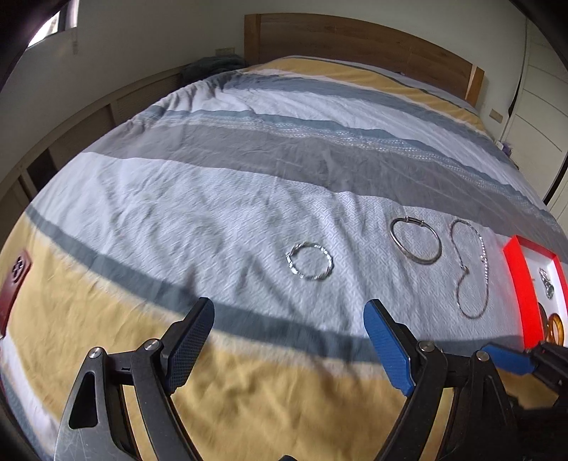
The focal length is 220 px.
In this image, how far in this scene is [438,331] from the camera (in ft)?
0.511

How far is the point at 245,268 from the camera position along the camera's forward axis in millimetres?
190

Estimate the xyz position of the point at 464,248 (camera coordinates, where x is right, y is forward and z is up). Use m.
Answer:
(0.231, 0.220, -0.010)

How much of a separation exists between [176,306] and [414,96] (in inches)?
54.18

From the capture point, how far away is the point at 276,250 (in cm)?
20.6

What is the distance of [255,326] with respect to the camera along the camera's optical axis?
0.158 metres

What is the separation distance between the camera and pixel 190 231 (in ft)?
0.691

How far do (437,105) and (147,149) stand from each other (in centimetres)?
140.1

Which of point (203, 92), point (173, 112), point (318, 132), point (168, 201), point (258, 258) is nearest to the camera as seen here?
point (258, 258)

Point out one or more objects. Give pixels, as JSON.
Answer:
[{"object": "plain silver bangle", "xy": [415, 239]}, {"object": "twisted silver bracelet", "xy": [310, 261]}, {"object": "red tray", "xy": [522, 284]}, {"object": "wooden headboard", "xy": [355, 39]}, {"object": "dark red phone case", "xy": [14, 280]}, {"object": "silver chain necklace", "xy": [470, 270]}]

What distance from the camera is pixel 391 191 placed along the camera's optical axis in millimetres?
281

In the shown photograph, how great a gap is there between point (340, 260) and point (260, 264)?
0.245 ft

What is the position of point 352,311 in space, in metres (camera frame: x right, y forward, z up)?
(0.053, 0.171, -0.059)

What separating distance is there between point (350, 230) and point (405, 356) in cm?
17.3

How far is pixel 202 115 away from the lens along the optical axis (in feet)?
1.462

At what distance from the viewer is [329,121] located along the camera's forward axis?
44.5 cm

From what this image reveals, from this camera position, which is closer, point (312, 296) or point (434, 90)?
point (312, 296)

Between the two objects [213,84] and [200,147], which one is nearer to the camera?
[200,147]
